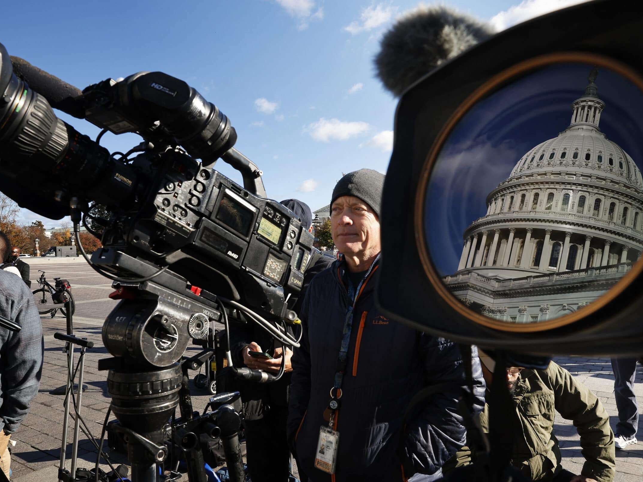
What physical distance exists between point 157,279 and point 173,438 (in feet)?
2.36

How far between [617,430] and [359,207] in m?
4.30

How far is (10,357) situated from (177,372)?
1349mm

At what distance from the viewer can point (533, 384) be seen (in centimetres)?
274

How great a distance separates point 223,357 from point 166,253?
106 cm

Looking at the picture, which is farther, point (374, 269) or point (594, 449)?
point (594, 449)

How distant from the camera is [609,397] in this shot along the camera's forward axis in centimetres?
594

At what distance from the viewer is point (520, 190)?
55 cm

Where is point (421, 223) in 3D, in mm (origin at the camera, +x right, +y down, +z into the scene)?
(141, -24, 643)

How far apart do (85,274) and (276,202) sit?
24.9m

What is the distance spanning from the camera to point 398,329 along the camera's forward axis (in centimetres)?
182

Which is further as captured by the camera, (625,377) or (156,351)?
(625,377)

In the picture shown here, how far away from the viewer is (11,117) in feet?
4.51

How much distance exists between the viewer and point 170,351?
1741 millimetres

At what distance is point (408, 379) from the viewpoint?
180 cm

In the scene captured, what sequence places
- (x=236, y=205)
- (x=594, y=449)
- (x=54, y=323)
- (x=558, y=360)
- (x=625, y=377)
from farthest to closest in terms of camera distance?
(x=54, y=323) > (x=558, y=360) > (x=625, y=377) > (x=594, y=449) > (x=236, y=205)

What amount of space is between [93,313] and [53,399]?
6499 millimetres

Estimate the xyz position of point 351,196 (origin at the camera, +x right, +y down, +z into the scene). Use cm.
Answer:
(14, -21, 217)

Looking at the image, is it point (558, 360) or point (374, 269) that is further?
point (558, 360)

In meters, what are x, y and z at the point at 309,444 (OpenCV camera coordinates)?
(-0.05, 0.85, 1.86)

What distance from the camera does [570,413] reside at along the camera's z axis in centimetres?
277

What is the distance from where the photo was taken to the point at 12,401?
7.93ft

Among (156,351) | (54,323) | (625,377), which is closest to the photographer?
(156,351)
